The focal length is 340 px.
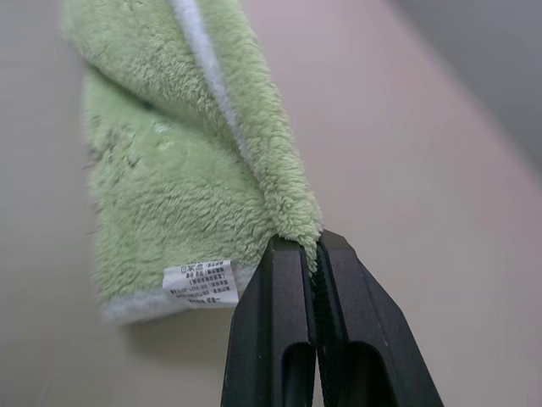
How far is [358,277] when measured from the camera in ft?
0.24

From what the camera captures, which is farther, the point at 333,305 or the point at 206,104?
the point at 206,104

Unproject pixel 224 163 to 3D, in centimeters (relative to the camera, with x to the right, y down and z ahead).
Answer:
(-1.4, -1.3, 11.1)

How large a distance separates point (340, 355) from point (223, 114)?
7.6 centimetres

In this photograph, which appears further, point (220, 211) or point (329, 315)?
point (220, 211)

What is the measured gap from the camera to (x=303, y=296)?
0.07 meters

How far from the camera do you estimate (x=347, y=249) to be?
7.9 cm

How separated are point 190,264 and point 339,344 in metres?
0.06

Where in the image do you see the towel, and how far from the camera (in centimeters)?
[169,170], 11.9 centimeters

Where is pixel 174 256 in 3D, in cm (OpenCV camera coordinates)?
(-3.0, 1.7, 10.9)

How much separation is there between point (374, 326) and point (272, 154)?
49 mm

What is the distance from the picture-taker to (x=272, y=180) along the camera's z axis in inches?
3.49

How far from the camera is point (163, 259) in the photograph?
0.11m

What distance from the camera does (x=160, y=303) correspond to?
0.11m

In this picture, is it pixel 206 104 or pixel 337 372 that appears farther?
pixel 206 104

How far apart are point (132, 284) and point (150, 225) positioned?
0.02m

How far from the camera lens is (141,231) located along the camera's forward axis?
11.6cm

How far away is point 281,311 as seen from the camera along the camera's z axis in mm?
63
